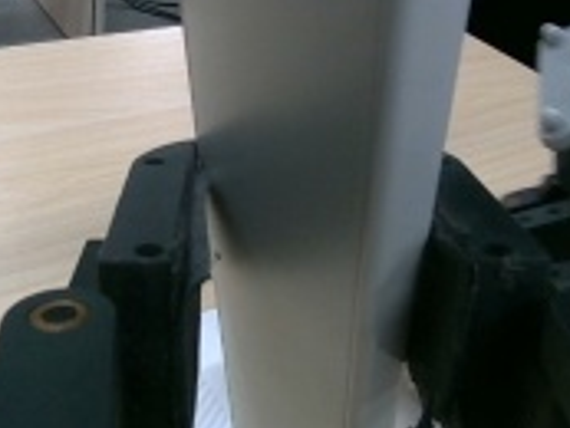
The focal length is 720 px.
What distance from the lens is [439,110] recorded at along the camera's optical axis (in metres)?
0.07

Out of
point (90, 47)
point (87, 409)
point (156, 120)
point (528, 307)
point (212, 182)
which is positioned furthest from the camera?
point (90, 47)

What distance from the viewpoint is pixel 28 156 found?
41.2cm

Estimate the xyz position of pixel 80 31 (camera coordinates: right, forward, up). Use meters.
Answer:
(-0.540, 1.815, 0.482)

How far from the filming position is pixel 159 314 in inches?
3.01

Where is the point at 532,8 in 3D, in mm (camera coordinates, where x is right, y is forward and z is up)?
(449, 1311, 379)

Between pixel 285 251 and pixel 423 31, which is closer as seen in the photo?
pixel 423 31

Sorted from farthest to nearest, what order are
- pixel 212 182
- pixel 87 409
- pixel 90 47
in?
pixel 90 47
pixel 212 182
pixel 87 409

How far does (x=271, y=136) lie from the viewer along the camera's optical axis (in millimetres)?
88

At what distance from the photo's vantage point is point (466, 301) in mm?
78

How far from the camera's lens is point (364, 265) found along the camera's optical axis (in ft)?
0.27

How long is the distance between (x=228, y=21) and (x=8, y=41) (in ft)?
6.39

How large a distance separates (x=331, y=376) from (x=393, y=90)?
0.146ft

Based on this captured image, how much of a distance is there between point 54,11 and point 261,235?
2038 millimetres

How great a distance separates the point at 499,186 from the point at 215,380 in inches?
10.36

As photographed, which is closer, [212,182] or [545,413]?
[545,413]

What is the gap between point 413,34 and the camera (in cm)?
6.3

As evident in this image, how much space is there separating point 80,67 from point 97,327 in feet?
1.56

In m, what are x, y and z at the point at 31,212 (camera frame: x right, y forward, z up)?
(-0.136, 0.375, 0.001)

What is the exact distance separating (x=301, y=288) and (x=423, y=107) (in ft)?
0.11

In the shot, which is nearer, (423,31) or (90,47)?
(423,31)

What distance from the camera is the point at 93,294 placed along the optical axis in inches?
2.84

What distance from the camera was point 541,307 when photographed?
77mm
